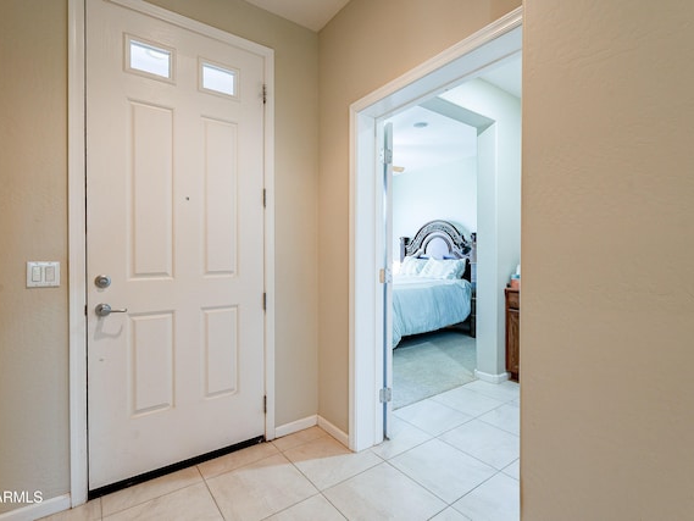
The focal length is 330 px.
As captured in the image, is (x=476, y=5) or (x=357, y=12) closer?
(x=476, y=5)

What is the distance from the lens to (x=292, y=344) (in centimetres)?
230

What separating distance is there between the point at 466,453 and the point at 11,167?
279cm

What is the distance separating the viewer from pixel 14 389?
148 centimetres

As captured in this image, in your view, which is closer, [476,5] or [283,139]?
[476,5]

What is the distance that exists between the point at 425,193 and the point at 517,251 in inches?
134

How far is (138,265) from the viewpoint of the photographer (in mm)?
1763

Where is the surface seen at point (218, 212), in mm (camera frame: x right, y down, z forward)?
(-768, -285, 1999)

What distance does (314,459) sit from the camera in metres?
1.99

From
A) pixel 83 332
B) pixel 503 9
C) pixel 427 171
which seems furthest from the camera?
pixel 427 171

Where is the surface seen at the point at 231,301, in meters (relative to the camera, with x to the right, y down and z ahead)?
(-0.72, 0.26, 2.06)

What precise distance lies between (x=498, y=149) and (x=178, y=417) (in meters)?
3.32

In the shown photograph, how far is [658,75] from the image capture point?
30.2 inches

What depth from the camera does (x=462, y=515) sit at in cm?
155

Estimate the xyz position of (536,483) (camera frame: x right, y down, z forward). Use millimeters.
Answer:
(542, 640, 963)

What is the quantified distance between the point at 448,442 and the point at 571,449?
145cm

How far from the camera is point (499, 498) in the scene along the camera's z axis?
1.66 metres

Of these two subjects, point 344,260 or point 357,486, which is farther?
point 344,260

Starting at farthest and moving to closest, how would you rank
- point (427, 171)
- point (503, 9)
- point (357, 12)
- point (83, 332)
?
point (427, 171) > point (357, 12) > point (83, 332) > point (503, 9)

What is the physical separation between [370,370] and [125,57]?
7.25ft

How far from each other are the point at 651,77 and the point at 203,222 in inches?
76.7

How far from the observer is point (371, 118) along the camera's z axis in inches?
84.2

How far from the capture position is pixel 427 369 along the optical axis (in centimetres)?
359
